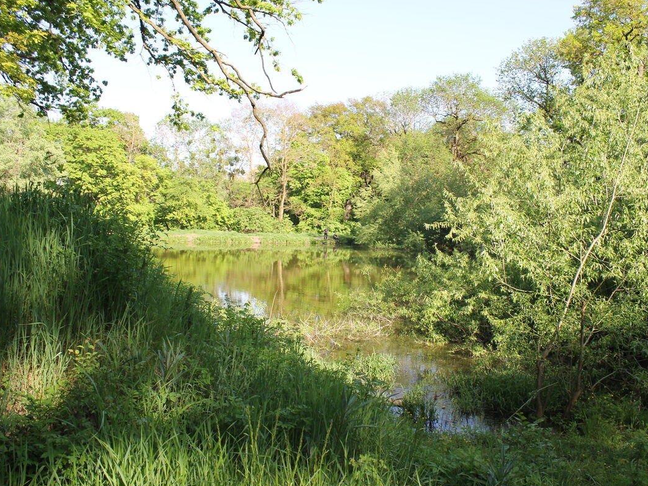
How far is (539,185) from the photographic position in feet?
25.2

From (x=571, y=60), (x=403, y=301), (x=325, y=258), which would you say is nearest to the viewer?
(x=403, y=301)

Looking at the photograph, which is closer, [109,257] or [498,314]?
[109,257]

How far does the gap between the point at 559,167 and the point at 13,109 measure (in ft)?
103

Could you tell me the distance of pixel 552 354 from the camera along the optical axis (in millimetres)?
9128

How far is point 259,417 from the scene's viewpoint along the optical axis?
8.90ft

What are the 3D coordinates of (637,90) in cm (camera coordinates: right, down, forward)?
(533, -260, 801)

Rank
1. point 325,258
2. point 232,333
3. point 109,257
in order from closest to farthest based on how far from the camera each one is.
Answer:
point 109,257 < point 232,333 < point 325,258

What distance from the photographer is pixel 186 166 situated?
1862 inches

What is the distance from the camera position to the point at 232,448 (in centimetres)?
267

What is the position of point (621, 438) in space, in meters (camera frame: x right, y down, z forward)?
(3.75, 2.45, 5.91)

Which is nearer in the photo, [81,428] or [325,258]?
[81,428]

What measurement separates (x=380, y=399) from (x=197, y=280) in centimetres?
1577

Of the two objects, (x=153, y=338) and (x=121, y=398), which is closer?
(x=121, y=398)

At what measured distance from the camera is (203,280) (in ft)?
63.0

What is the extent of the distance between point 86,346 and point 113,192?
3.03m

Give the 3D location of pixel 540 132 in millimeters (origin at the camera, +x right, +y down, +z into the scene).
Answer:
(4114, -2091, 8973)

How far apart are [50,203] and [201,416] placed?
236cm

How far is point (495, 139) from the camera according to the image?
12157 millimetres

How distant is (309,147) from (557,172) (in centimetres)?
3450

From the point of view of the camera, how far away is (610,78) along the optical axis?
28.7 feet

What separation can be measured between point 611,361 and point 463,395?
8.05ft

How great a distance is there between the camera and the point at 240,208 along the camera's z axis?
150 ft
